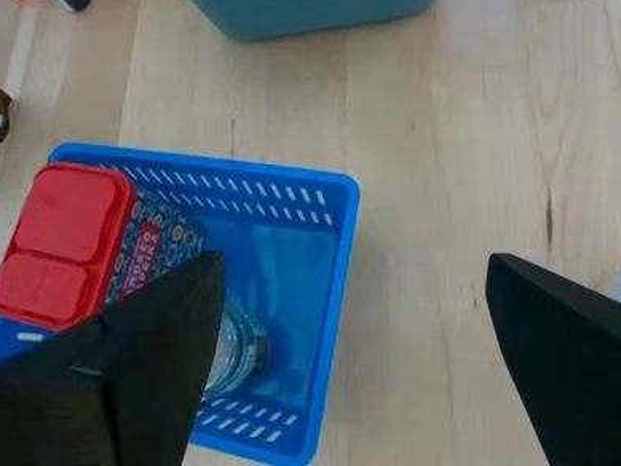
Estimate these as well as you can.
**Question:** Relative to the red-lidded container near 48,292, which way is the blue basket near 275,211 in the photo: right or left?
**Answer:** right

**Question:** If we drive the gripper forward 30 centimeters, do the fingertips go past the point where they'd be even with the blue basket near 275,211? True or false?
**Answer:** true

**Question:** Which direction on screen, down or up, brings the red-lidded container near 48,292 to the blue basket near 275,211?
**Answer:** up

